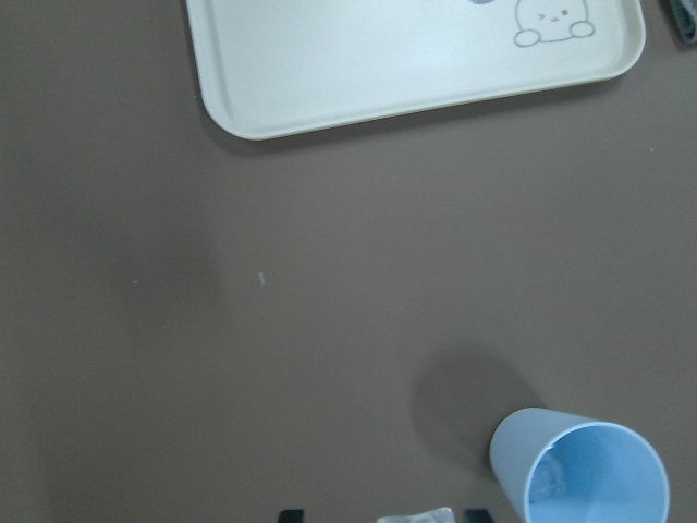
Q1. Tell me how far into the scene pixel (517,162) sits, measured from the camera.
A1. approx. 35 cm

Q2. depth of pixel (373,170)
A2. approx. 34 cm

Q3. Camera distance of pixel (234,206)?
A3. approx. 34 cm

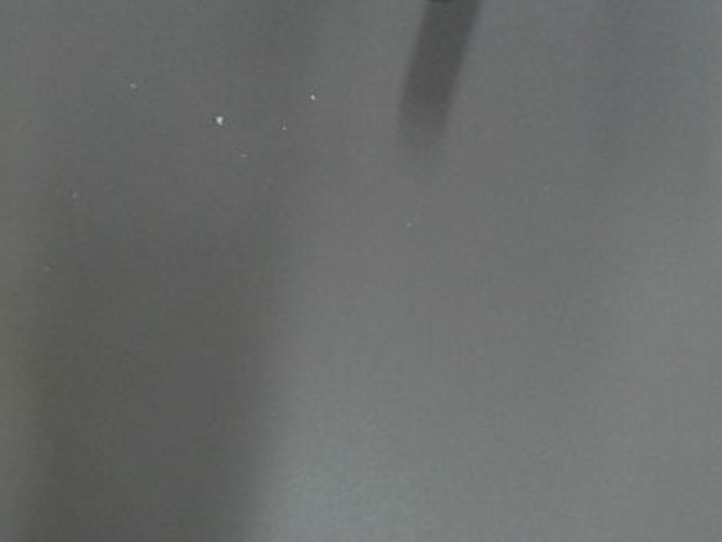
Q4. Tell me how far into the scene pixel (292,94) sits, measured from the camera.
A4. approx. 32 cm

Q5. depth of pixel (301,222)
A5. approx. 32 cm

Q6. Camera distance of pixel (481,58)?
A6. approx. 31 cm

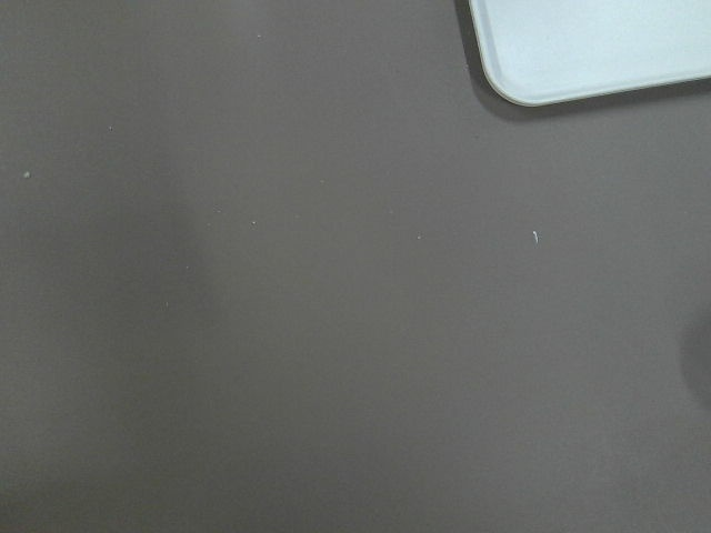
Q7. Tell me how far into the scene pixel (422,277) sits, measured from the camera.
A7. approx. 35 cm

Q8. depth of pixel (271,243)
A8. approx. 35 cm

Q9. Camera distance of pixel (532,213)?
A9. approx. 36 cm

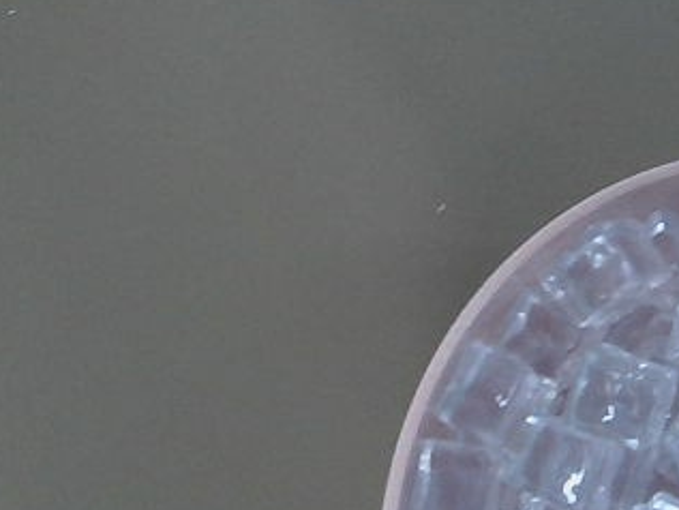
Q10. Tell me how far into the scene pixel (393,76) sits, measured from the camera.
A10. approx. 35 cm

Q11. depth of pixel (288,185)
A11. approx. 34 cm

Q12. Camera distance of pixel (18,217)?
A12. approx. 34 cm

